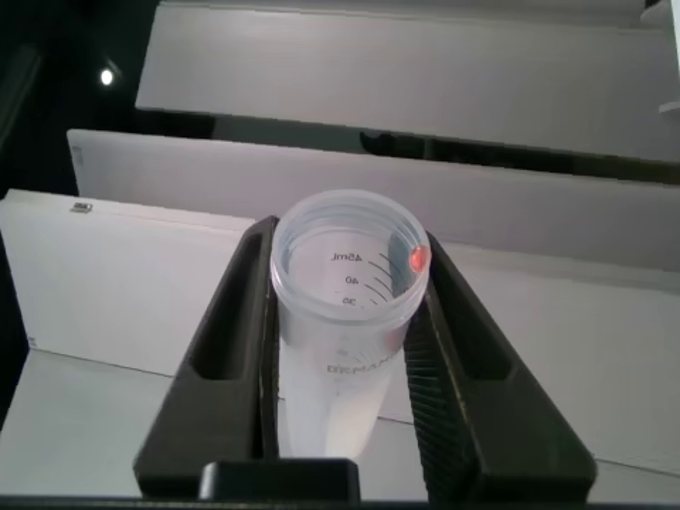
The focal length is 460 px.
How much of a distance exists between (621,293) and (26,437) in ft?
4.443

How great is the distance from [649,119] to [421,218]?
880 mm

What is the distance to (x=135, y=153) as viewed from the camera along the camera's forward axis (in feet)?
3.859

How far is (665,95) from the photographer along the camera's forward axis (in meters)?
1.491

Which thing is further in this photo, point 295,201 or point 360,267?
point 295,201

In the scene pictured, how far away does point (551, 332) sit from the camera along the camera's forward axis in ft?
2.982

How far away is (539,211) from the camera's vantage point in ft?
3.580

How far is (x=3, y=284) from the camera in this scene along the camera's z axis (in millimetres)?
2121

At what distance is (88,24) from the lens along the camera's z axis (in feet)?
7.793

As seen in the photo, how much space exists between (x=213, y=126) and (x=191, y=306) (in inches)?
34.94

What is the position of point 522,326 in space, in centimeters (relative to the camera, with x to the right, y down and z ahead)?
(34.3, 13.6, 91.2)

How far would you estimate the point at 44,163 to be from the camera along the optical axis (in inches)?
89.41

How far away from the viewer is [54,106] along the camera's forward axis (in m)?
2.287

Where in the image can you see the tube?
[336, 383]

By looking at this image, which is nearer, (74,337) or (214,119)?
(74,337)

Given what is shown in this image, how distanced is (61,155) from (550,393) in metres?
2.518

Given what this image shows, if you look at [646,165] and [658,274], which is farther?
[646,165]

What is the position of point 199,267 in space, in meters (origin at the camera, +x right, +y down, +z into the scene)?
(-0.301, 0.026, 0.952)
